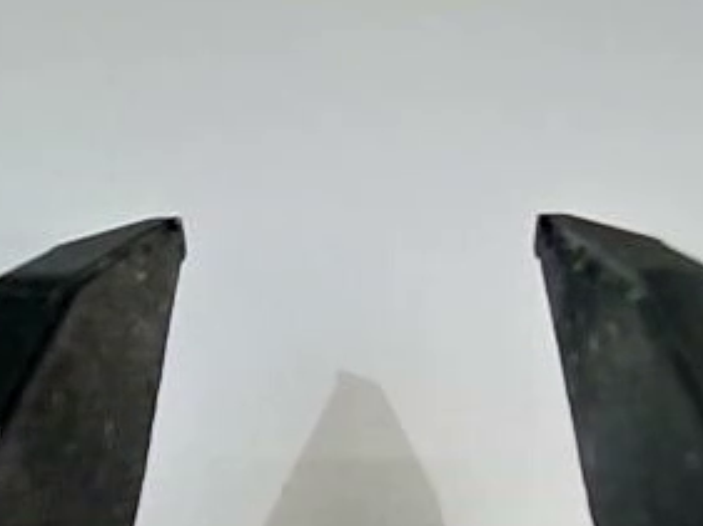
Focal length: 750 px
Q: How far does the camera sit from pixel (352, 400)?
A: 14.1 cm
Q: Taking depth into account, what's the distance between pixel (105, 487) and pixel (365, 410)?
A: 6.6 cm
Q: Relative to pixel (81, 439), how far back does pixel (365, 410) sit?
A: 6.6 cm
